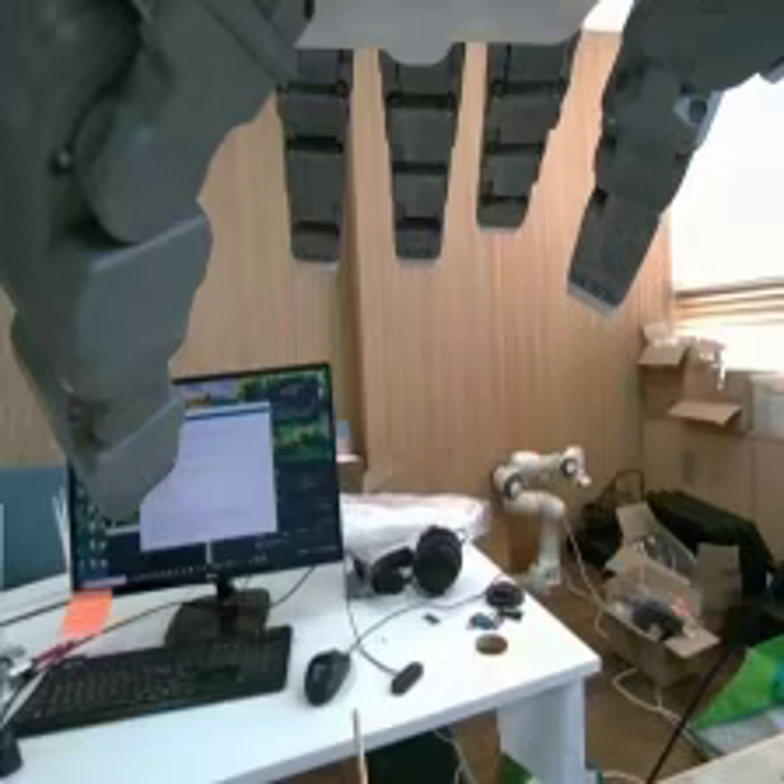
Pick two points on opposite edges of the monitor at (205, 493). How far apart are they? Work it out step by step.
Physical span ≈ 53.1 cm
Opposite edges: (70, 503), (335, 484)
Span in the image = √((335 - 70)² + (503 - 484)²) = 266 px
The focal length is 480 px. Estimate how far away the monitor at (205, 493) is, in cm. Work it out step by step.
Distance from the camera = focal length × physical span / span in the image = 480 × 53.1 / 266 = 95.8 cm
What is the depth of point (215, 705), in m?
0.775
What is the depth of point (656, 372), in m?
3.167
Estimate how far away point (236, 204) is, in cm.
257.5
